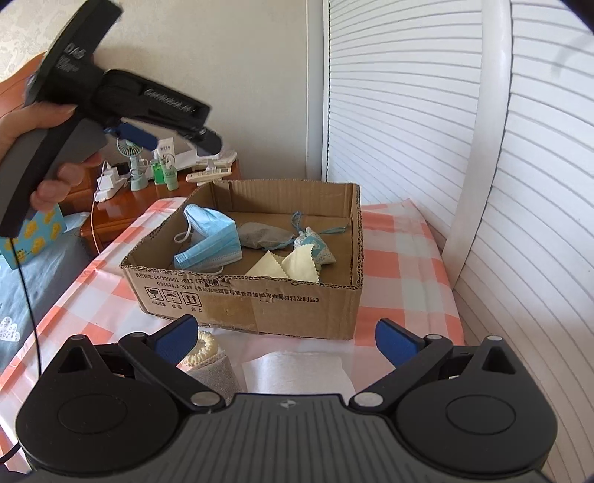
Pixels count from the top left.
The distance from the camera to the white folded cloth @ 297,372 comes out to 24.0 cm.
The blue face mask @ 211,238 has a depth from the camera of 31.8 cm.
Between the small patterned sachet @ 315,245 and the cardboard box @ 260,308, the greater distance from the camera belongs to the small patterned sachet.
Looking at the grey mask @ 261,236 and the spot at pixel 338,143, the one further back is the spot at pixel 338,143.
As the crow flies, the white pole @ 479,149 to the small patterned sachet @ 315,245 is 25.8 cm.
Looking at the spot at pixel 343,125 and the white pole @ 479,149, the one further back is the spot at pixel 343,125.
